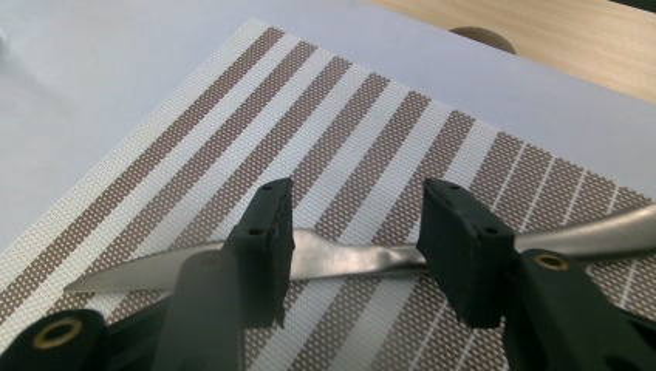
In the comparison between the spot at (87, 302) and the spot at (353, 70), the closer to the camera is the spot at (87, 302).
The spot at (271, 104) is at a depth of 16.8 cm.
For the spot at (33, 288) versus the spot at (116, 129), the deeper object is the spot at (116, 129).
